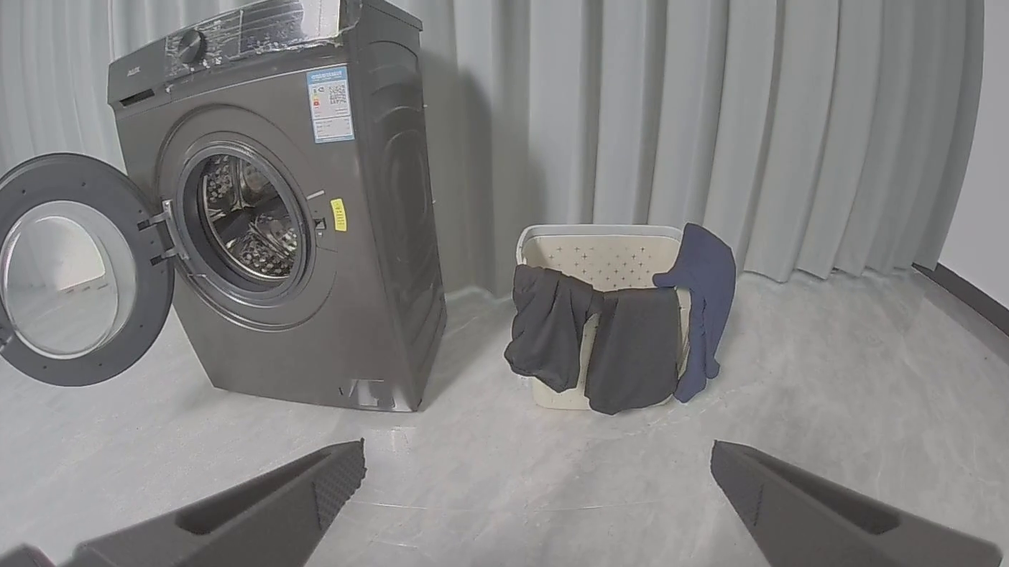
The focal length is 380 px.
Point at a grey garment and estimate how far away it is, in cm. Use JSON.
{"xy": [635, 352], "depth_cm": 66.3}
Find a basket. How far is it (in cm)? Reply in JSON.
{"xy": [611, 256], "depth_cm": 89.9}
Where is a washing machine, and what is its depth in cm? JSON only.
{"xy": [256, 187], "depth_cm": 87.4}
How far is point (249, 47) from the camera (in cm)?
44.9
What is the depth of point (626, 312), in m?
0.65
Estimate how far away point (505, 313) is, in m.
1.18
